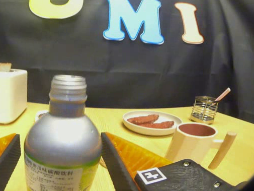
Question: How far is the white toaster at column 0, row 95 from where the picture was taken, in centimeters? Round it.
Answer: around 31 cm

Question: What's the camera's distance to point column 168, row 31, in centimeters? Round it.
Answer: around 81 cm

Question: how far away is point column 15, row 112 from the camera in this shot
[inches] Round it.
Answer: around 15 in

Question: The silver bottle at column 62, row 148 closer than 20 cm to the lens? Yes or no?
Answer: yes

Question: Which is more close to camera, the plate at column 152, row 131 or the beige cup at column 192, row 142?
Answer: the beige cup

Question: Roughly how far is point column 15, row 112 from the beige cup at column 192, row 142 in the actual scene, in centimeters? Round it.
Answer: around 42 cm

